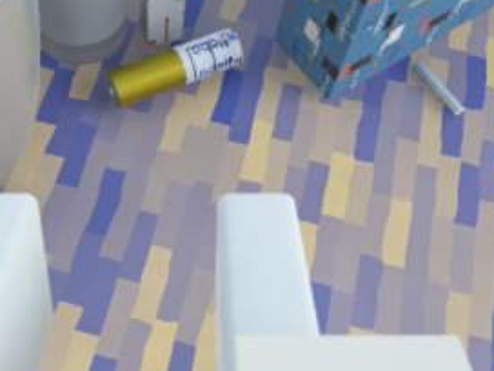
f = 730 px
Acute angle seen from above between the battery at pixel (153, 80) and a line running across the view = 29 deg
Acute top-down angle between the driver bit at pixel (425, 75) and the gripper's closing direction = 57 deg
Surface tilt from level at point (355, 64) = 90 deg
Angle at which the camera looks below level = 61 deg
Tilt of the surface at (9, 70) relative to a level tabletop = 86 deg
